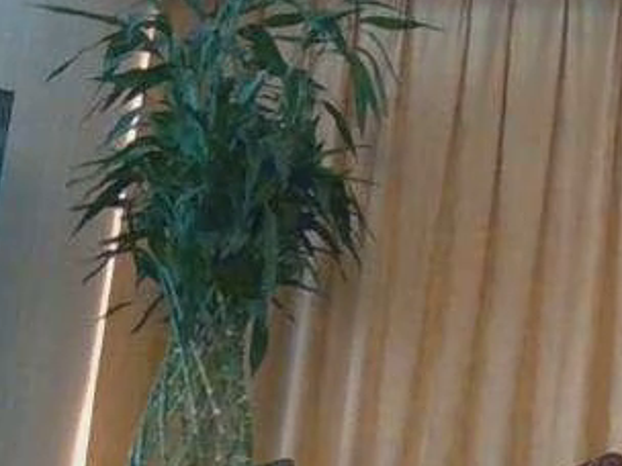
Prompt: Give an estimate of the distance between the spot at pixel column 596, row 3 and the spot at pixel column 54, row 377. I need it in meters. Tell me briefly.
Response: Roughly 2.15m in a straight line.

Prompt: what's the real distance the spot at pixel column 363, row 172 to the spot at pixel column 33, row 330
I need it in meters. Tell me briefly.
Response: ~1.15m

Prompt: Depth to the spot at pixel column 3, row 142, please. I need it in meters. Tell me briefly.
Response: Looks like 2.22m.

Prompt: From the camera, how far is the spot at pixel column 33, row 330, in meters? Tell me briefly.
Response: Estimated at 2.68m.

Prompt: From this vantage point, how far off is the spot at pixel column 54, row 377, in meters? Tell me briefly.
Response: Looks like 2.77m.

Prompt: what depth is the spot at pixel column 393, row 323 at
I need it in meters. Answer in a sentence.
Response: The depth is 2.60m.

